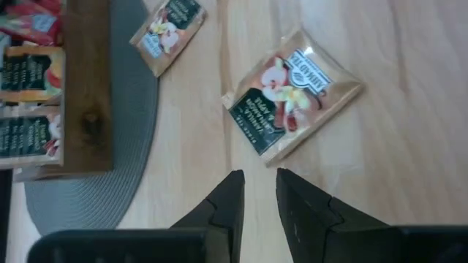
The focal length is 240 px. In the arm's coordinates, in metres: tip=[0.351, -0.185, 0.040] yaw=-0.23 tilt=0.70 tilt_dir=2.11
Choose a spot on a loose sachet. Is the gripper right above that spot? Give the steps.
Loose sachet: at (290, 92)
Where the gripper would land: (290, 172)
Gap right in the picture ≈ 0.004 m
Gap up in the picture ≈ 0.050 m
Picture right, in the arm's axes = (cos(yaw), sin(yaw)) = (cos(-0.23), sin(-0.23)) = (0.974, -0.228)
Picture up, in the arm's axes = (-sin(yaw), cos(yaw)) = (0.228, 0.974)
Move = gap right × picture right + gap up × picture up = 0.004 × (0.974, -0.228) + 0.050 × (0.228, 0.974) = (0.015, 0.048) m
New position = tip + move = (0.351, -0.185) + (0.015, 0.048) = (0.366, -0.137) m
Distance to move = √(0.015² + 0.048²) = 0.050 m
Lined up (within 0.02 m)? 0.050 ≥ 0.02, so no
